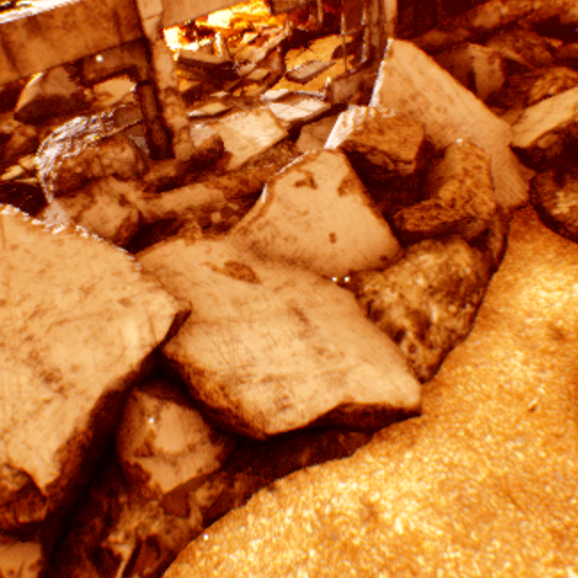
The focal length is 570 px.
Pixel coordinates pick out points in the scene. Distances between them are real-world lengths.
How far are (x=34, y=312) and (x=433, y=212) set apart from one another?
16.8ft

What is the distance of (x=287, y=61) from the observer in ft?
43.7

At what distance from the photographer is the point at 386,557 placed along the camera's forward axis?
5.23m

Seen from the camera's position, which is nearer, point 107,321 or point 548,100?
point 107,321

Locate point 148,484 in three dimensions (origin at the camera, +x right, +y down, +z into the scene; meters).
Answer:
(-1.33, 1.75, 5.58)

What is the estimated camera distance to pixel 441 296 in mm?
7228

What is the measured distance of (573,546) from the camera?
542 centimetres

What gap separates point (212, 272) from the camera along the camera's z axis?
6963 mm

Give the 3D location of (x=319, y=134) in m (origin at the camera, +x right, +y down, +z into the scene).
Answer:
(0.53, -2.85, 10.11)

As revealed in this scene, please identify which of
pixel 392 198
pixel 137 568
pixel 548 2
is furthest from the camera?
pixel 548 2

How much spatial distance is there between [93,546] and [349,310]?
11.9 feet

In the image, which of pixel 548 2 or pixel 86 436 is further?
pixel 548 2

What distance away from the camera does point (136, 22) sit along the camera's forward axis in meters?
6.97

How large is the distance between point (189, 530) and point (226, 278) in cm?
267

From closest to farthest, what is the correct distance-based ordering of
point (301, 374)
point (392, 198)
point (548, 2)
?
point (301, 374)
point (392, 198)
point (548, 2)

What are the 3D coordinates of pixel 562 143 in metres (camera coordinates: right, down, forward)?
(4.17, -2.30, 8.87)

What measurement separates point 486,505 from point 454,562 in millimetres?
668

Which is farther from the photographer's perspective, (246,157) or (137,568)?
(246,157)

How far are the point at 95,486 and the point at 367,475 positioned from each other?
8.45ft

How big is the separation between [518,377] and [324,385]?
2.23 metres

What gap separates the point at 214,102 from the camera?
11328 mm

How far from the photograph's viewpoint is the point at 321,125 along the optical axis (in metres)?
10.2

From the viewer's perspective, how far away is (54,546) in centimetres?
548
